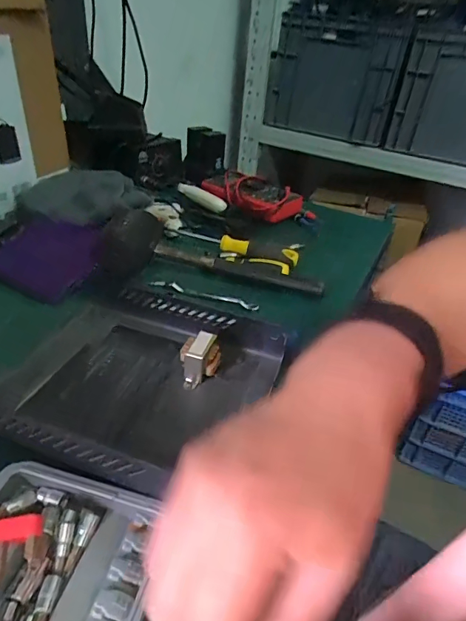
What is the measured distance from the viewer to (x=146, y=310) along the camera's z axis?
43.9cm

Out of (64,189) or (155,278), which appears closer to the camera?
(155,278)

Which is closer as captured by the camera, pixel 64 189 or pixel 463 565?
pixel 463 565

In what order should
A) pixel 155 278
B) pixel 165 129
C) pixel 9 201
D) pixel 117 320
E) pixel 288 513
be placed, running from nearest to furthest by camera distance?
1. pixel 288 513
2. pixel 117 320
3. pixel 155 278
4. pixel 9 201
5. pixel 165 129

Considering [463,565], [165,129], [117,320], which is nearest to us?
[463,565]

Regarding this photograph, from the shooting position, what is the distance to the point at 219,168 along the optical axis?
849 mm

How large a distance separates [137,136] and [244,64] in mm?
978

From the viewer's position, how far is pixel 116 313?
1.480ft

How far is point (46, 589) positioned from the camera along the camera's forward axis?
0.792 feet

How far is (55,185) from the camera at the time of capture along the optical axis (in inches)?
27.15

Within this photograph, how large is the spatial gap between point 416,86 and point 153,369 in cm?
127.5

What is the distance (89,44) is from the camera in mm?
918

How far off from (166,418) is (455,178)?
1.372 meters

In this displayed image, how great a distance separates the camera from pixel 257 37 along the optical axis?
1.511 m

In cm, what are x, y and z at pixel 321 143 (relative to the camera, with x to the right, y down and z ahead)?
(32.1, -60.8, 151.3)

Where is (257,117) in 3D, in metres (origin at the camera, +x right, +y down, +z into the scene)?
(0.097, -0.755, 1.628)

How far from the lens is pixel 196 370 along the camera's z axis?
0.377 meters

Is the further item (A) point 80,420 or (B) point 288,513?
(A) point 80,420

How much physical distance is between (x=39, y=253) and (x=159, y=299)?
240 millimetres

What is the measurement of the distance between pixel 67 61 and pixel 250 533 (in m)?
1.093

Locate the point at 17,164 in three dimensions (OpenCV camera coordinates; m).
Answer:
(-0.331, -0.224, 0.641)

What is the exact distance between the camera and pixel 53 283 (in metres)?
0.524

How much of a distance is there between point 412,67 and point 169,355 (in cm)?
121.2
